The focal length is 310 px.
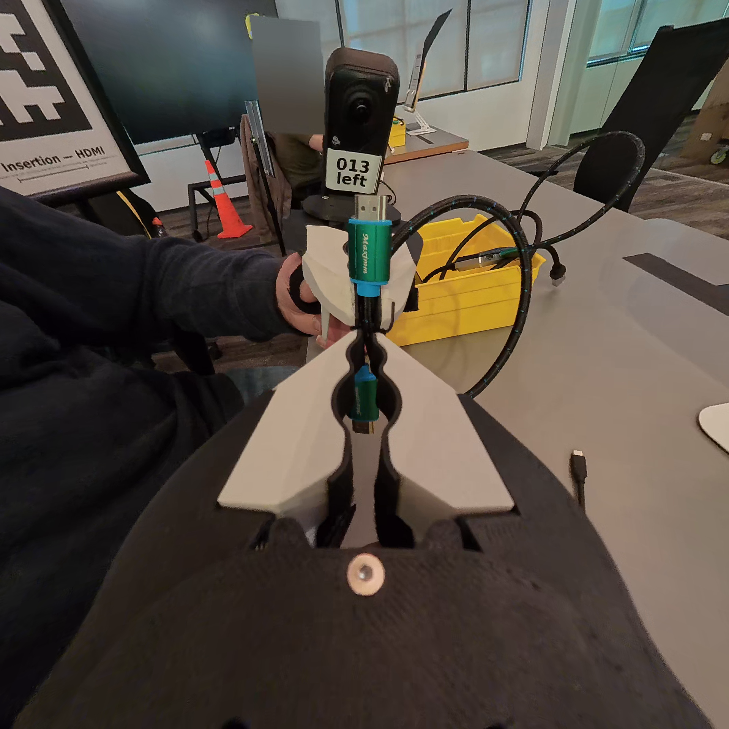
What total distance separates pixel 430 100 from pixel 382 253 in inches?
205.20

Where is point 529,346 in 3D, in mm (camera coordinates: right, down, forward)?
(225, -24, 418)

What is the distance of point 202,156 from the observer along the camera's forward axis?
376.5 cm

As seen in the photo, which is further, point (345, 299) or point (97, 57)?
point (97, 57)

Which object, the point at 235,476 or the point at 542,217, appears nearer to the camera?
the point at 235,476

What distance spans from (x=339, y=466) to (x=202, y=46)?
389.0cm

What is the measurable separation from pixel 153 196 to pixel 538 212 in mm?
4745

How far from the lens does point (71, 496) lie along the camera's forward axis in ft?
0.718

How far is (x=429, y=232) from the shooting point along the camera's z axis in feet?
1.755

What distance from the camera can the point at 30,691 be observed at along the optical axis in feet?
0.613

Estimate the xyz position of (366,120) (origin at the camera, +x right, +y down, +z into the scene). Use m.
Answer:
(0.001, -0.158, 0.198)

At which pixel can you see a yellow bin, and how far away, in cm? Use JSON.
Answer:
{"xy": [465, 300], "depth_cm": 40.4}

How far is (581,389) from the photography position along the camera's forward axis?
0.352 m

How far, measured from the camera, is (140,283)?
0.352 m

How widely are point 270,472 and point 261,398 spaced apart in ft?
0.090

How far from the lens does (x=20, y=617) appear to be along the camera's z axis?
7.08 inches

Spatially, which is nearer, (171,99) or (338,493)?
(338,493)

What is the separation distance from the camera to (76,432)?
0.240 metres
